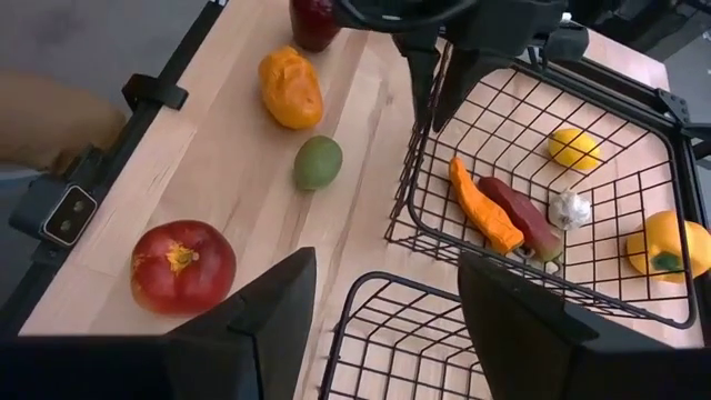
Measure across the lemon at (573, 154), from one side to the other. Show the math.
True size ~ 5.3 cm
Opposite edges: (569, 168), (580, 130)
Size in the image = sqrt((580 - 569)**2 + (168 - 130)**2) = 40 px
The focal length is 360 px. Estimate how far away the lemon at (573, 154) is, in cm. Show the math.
Depth = focal length * true size / size in the image = 360 * 5.3 / 40 = 47.7 cm
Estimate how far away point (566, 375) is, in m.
0.061
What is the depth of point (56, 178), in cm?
28.6
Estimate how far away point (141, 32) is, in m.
1.354
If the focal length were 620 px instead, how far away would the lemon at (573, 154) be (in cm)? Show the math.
Depth = focal length * true size / size in the image = 620 * 5.3 / 40 = 82.2 cm
